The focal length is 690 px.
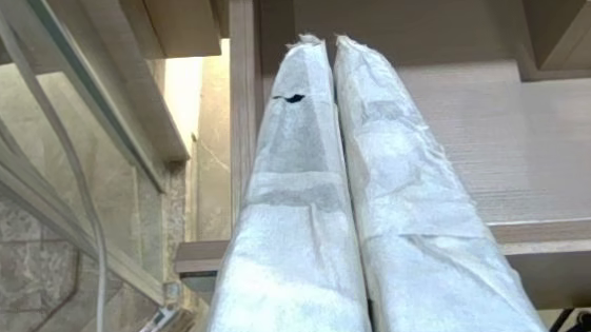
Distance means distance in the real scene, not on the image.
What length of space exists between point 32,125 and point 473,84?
0.356m

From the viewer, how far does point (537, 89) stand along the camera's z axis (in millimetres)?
560

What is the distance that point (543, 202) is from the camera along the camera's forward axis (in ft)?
1.739

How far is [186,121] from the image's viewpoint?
741mm

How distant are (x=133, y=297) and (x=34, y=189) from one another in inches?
13.64

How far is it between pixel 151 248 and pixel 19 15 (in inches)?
14.04

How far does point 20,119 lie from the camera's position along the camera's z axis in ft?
1.136

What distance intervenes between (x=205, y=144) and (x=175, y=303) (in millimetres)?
200

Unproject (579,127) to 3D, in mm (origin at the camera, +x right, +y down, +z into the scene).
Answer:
(228, -32, 550)

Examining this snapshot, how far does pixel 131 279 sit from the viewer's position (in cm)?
57.0

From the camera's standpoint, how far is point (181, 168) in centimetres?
76.0

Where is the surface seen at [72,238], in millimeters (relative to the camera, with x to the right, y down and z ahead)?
(-146, 47, 440)

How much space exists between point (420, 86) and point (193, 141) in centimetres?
32.0

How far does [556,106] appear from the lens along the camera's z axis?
55.6 cm

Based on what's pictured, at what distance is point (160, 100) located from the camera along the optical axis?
61.7 centimetres

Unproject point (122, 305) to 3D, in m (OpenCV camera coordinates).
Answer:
(-0.178, 0.141, 0.699)

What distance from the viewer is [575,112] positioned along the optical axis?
1.819 feet
